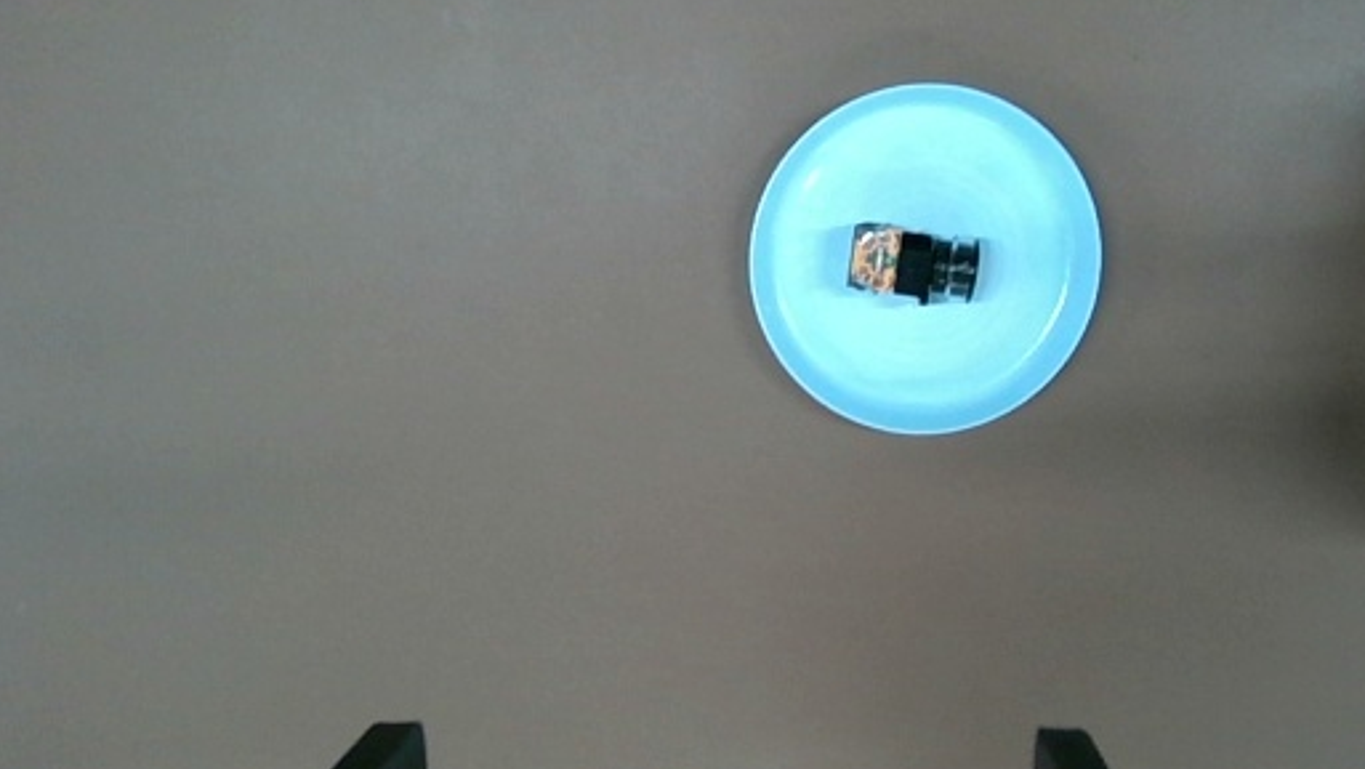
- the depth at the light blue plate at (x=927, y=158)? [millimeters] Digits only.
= 547
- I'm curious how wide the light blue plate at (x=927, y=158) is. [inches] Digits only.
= 7.3
